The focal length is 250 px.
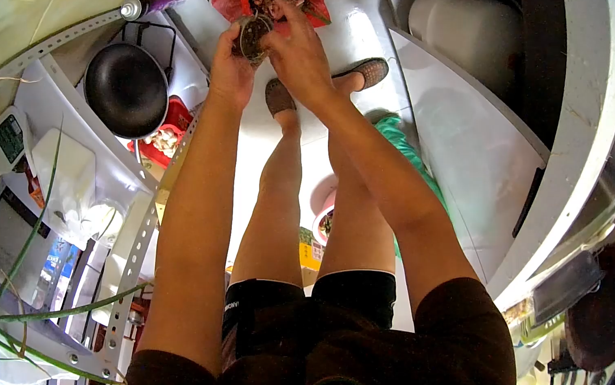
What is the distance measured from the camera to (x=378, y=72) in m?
0.758

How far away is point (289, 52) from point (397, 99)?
0.712 meters

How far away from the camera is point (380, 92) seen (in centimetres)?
86.2

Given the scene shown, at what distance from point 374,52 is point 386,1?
192 millimetres

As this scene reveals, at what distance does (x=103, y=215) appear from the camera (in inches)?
15.86

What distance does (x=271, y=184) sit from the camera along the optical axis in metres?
0.626

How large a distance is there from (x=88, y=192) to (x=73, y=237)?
18.1cm

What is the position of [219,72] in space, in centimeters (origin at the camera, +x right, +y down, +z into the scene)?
(-11.6, -15.9, 29.0)

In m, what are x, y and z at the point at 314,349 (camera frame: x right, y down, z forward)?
(0.022, 0.340, 0.465)

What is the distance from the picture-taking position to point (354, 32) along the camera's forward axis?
0.696 m

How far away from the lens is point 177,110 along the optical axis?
2.266 ft

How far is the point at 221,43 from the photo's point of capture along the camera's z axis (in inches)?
11.00

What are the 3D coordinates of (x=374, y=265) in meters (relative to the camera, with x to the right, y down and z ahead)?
(0.139, 0.150, 0.488)

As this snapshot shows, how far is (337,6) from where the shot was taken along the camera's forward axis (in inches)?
25.06

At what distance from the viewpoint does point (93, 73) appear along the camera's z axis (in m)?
0.494
